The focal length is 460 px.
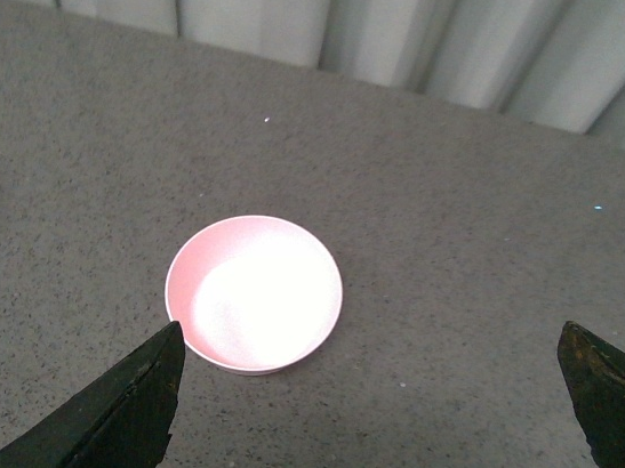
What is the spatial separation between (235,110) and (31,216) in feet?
0.72

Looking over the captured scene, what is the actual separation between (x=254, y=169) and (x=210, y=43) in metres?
0.23

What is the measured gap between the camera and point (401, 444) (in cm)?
31.5

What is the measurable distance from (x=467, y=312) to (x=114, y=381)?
0.35 m

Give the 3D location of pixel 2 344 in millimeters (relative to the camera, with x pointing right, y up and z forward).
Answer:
(-210, -75, 313)

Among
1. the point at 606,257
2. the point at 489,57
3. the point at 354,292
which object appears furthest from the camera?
the point at 489,57

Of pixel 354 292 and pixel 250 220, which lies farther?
pixel 354 292

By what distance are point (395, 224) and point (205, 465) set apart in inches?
10.05

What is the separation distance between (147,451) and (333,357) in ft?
0.88

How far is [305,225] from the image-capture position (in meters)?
0.41

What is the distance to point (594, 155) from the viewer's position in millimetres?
545

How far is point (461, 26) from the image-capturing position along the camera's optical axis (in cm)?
54.0

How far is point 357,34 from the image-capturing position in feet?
1.80

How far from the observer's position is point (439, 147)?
0.51m

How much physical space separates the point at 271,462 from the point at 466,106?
465 mm

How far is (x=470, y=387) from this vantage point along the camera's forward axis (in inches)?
13.66

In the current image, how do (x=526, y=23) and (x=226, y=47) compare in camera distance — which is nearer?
(x=526, y=23)

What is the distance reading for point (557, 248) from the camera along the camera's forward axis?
444 mm

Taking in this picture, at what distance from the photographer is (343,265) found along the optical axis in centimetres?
39.4

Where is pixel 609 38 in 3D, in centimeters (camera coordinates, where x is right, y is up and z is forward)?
(33.3, 22.0, 49.5)

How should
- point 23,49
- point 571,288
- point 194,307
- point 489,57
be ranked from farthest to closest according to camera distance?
1. point 489,57
2. point 23,49
3. point 571,288
4. point 194,307

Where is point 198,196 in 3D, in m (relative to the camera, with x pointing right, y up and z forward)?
(-0.103, 0.033, 0.413)

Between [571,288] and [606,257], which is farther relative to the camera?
[606,257]
